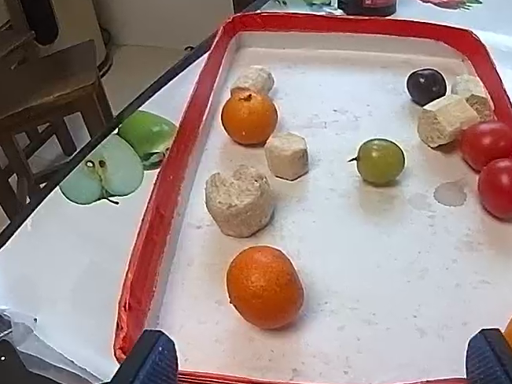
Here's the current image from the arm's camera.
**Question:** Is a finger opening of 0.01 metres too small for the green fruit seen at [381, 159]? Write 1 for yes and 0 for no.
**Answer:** 1

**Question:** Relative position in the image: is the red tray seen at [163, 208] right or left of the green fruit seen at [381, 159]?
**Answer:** left

